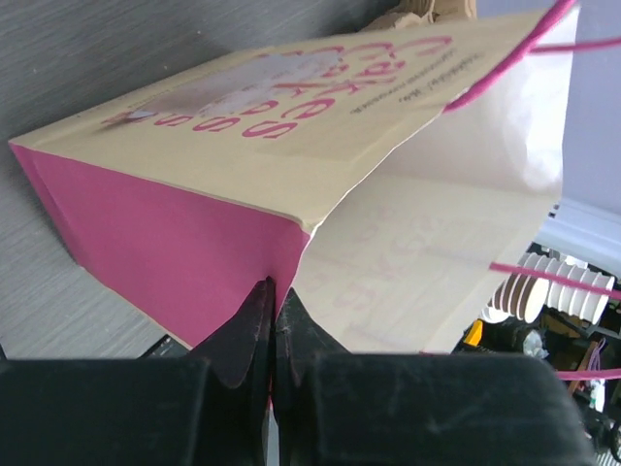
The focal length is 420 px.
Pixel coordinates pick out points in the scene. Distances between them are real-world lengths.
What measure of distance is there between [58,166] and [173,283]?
4.11 inches

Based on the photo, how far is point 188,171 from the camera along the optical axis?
0.486 feet

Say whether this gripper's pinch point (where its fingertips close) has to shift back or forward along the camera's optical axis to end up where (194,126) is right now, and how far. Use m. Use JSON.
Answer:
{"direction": "forward", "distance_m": 0.047}

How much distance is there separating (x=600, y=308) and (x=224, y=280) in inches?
31.60

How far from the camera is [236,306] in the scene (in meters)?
0.154

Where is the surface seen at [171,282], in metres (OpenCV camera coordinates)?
(-0.063, 0.023, 0.186)

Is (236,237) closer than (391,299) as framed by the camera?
Yes

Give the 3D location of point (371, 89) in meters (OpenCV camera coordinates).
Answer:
(0.026, -0.061, 0.183)

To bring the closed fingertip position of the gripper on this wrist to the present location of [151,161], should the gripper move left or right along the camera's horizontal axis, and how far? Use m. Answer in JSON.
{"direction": "left", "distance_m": 0.051}

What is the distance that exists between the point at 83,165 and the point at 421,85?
157 millimetres

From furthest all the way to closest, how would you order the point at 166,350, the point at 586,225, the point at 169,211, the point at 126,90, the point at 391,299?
1. the point at 586,225
2. the point at 166,350
3. the point at 126,90
4. the point at 391,299
5. the point at 169,211

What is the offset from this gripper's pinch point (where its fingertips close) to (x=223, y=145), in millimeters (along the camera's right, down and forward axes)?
(-21, -54, 16)

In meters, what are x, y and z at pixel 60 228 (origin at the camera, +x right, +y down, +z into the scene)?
(-0.187, -0.003, 0.300)

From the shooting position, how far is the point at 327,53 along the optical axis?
0.261m

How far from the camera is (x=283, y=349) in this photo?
84mm

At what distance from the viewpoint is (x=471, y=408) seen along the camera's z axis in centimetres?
3.2

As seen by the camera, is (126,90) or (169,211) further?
(126,90)

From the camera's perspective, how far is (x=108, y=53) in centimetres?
30.4

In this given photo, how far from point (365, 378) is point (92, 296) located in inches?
14.33

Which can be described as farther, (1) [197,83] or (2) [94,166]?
(1) [197,83]

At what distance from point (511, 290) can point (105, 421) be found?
30.97 inches

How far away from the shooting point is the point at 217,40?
0.368 meters

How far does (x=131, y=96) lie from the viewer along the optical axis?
0.311 metres

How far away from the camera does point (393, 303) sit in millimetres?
239

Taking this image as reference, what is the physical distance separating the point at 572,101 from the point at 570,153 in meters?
0.096

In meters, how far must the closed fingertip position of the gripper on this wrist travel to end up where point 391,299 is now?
0.112

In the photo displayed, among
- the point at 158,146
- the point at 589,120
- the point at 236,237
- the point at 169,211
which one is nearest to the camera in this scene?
the point at 236,237
